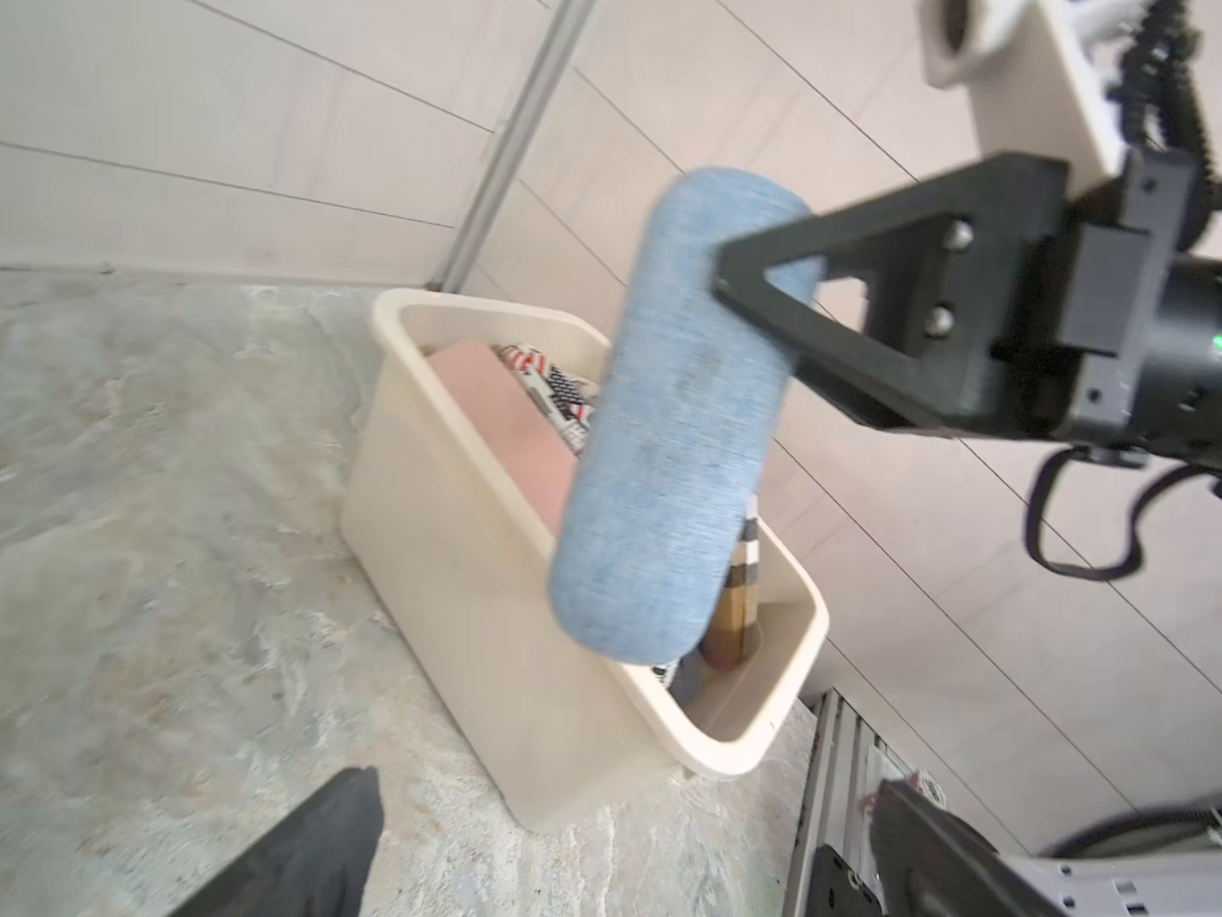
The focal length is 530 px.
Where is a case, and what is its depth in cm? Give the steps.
Position in the image: (675, 409)
Edges: (601, 393), (771, 441)
Apparent span = √((771 - 601)² + (441 - 393)²) = 177 px
Actual span ≈ 5.6 cm
Depth = focal length × actual span / apparent span = 530 × 5.6 / 177 = 16.8 cm
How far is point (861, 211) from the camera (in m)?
0.158
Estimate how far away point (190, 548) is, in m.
0.329
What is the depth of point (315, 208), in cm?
53.6
